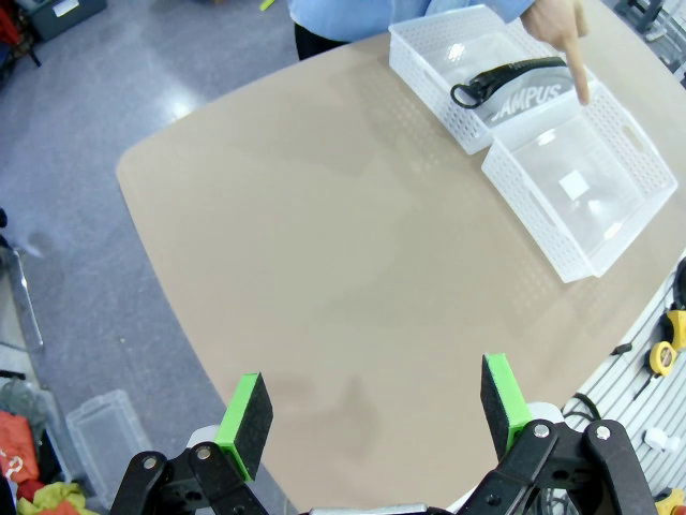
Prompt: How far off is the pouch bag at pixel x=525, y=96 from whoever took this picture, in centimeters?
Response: Maybe 49.5 cm.

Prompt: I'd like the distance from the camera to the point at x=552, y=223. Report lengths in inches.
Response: The point at x=552, y=223 sits about 16.4 in away.

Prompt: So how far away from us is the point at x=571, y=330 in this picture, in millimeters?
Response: Close to 441 mm.

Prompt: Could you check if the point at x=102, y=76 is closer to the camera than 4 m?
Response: Yes.

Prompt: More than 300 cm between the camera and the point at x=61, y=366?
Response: No.

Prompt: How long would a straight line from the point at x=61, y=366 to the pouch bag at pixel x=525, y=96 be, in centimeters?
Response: About 165.3 cm, straight-line.

